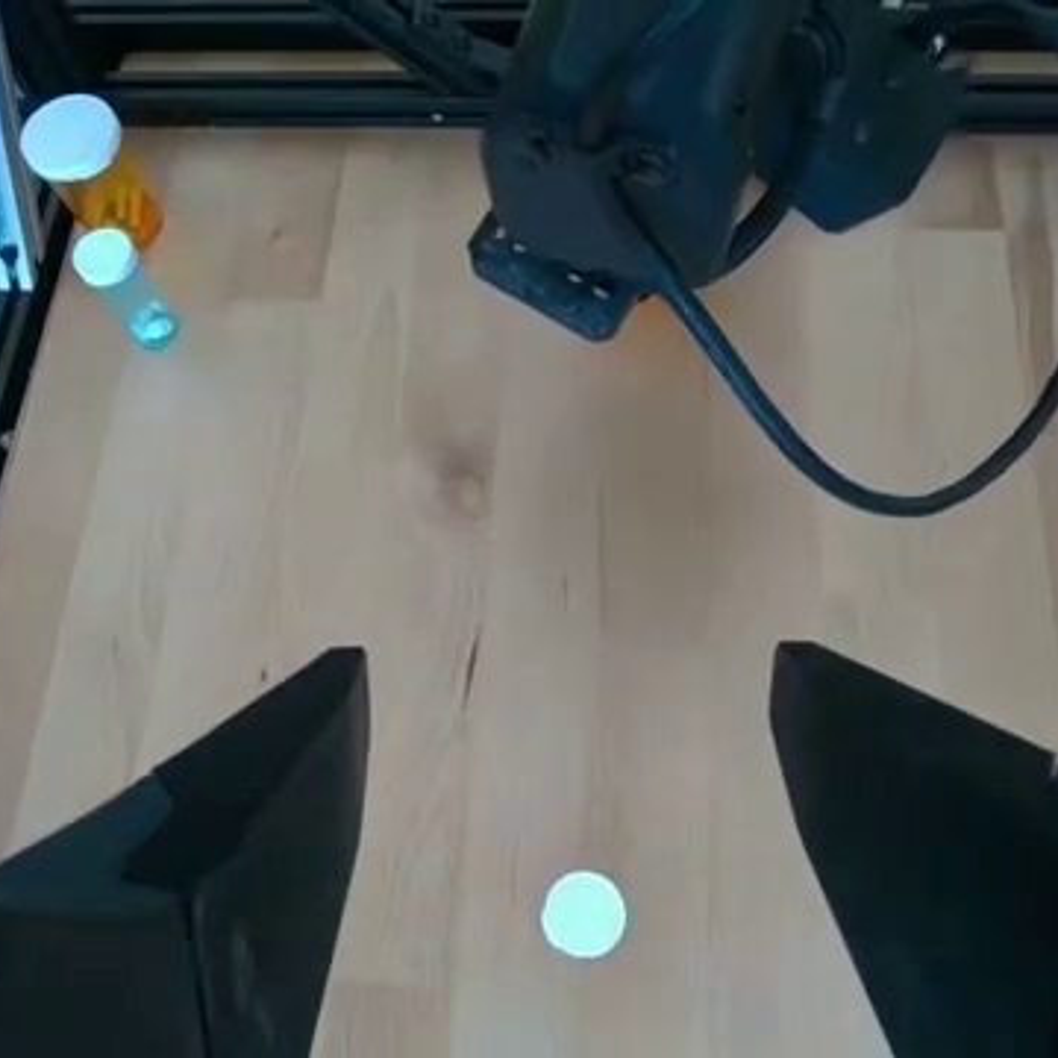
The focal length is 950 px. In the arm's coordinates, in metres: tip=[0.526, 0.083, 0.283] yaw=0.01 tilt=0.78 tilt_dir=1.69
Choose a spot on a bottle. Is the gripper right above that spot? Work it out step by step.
Bottle: pixel (107, 268)
Spot straight below the gripper: (601, 865)
Error right in the image ≈ -0.207 m
Error up in the image ≈ 0.243 m
Image right, in the arm's axes = (cos(yaw), sin(yaw)) = (cos(0.01), sin(0.01)) = (1.000, 0.010)
Image up, in the arm's axes = (-sin(yaw), cos(yaw)) = (-0.010, 1.000)
Move = error right · image right + error up · image up = -0.207 · (1.000, 0.010) + 0.243 · (-0.010, 1.000) = (-0.209, 0.241) m
New position = tip + move = (0.526, 0.083) + (-0.209, 0.241) = (0.317, 0.324) m
Distance to move = √((-0.209)² + 0.241²) = 0.319 m
Lined up (within 0.02 m)? 0.319 ≥ 0.02, so no
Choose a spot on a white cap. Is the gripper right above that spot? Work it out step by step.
White cap: pixel (74, 133)
Spot straight below the gripper: (601, 865)
Error right in the image ≈ -0.230 m
Error up in the image ≈ 0.313 m
Image right, in the arm's axes = (cos(yaw), sin(yaw)) = (cos(0.01), sin(0.01)) = (1.000, 0.010)
Image up, in the arm's axes = (-sin(yaw), cos(yaw)) = (-0.010, 1.000)
Move = error right · image right + error up · image up = -0.230 · (1.000, 0.010) + 0.313 · (-0.010, 1.000) = (-0.233, 0.311) m
New position = tip + move = (0.526, 0.083) + (-0.233, 0.311) = (0.293, 0.394) m
Distance to move = √((-0.233)² + 0.311²) = 0.389 m
Lined up (within 0.02 m)? 0.389 ≥ 0.02, so no
